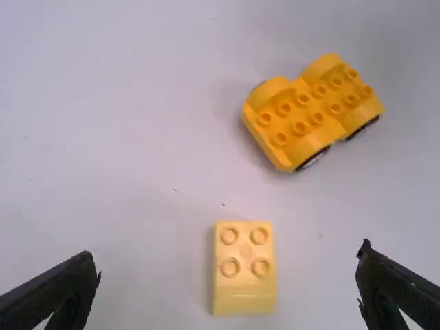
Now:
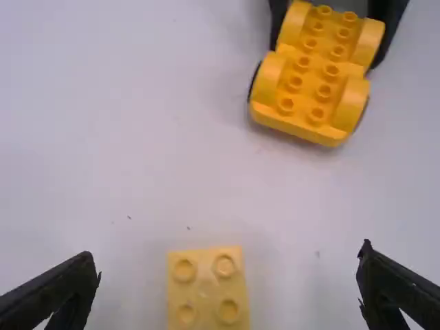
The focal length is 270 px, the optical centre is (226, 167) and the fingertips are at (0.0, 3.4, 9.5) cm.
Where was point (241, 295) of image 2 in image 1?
[272, 258]
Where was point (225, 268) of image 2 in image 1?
[259, 237]
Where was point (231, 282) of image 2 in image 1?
[264, 248]
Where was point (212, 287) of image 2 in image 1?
[250, 249]
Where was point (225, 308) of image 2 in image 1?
[259, 265]
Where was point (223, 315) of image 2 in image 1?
[258, 270]
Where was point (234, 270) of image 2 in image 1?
[266, 239]
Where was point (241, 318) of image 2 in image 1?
[271, 274]
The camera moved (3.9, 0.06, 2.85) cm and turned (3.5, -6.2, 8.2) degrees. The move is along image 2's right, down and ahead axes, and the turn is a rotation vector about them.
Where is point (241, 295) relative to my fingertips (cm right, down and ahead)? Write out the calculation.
Same point in image 1: (272, 258)
Lens distortion: small
Without the rotation = (272, 258) rotated by (-3.5, 6.2, -8.2) degrees = (319, 269)
Disparity in x = 319 - 241 = 78 px
Pixels from centre = 319 - 226 = 93 px
Depth = (focal length × move right - pixels from centre × move ahead) / disparity = (270 × 3.9 - 93 × 2.85) / 78 = (1053 - 265.05) / 78 = 787.95 / 78 = 10.1 cm
Right of the camera = (x - centre x) × depth / focal length = (241 - 226) × 10.1 / 270 = 0.6 cm
Down from the camera = (y - centre y) × depth / focal length = (295 - 167) × 10.1 / 270 = 4.8 cm
From the fingertips = (right, down, depth) - fingertips = (0.6, 4.8, 10.1) - (0.0, 3.4, 9.5) = (0.6, 1.4, 0.6) cm
Between the fingers? maybe
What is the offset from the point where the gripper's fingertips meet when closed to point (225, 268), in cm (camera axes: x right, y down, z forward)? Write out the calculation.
Same point in image 1: (259, 237)
Lens distortion: small
Without the rotation = (259, 237) rotated by (-3.5, 6.2, -8.2) degrees = (301, 249)
Disparity in x = 301 - 225 = 76 px
Pixels from centre = 301 - 226 = 75 px
Depth = (focal length × move right - pixels from centre × move ahead) / disparity = (270 × 3.9 - 75 × 2.85) / 76 = (1053 - 213.75) / 76 = 839.25 / 76 = 11.0 cm
Right of the camera = (x - centre x) × depth / focal length = (225 - 226) × 11.0 / 270 = 0.0 cm
Down from the camera = (y - centre y) × depth / focal length = (268 - 167) × 11.0 / 270 = 4.1 cm
From the fingertips = (right, down, depth) - fingertips = (0.0, 4.1, 11.0) - (0.0, 3.4, 9.5) = (0.0, 0.7, 1.5) cm
Between the fingers? maybe
